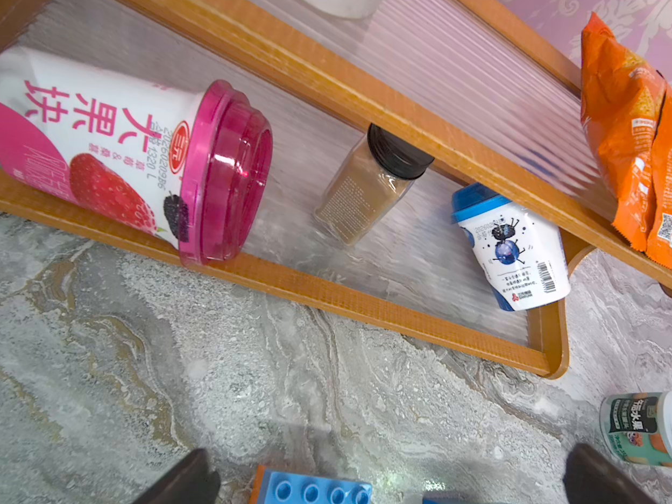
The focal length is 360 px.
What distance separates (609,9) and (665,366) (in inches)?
17.41

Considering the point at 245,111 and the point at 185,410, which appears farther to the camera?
the point at 185,410

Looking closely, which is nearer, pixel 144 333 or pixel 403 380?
pixel 144 333

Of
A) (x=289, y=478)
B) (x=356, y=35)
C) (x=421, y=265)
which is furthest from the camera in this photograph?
(x=421, y=265)

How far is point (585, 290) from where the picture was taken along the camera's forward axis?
1.397 feet

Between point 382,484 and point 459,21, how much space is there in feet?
0.99

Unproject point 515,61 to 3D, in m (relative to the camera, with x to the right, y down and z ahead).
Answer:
(0.124, -0.123, 0.234)

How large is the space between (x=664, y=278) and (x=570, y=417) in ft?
0.64

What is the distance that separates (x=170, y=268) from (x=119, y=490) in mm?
120

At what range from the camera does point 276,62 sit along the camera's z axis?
0.15m

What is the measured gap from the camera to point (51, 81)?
7.42 inches

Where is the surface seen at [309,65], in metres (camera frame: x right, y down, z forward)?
(-0.009, -0.070, 0.150)

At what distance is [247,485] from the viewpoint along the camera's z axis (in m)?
0.23

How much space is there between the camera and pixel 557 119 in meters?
0.23

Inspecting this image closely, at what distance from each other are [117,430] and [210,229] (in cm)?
12.0

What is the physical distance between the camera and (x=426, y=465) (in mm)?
278

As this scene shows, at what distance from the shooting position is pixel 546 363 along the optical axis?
0.33 meters

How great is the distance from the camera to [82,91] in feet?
0.62

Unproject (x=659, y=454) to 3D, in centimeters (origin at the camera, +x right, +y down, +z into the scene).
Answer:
(31.6, 18.5, 30.5)

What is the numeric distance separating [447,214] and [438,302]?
0.306 feet

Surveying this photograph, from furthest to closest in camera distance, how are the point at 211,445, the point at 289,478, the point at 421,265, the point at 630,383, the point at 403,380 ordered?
1. the point at 630,383
2. the point at 421,265
3. the point at 403,380
4. the point at 211,445
5. the point at 289,478

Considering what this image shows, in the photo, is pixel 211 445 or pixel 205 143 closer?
pixel 205 143

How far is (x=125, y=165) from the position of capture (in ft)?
0.64
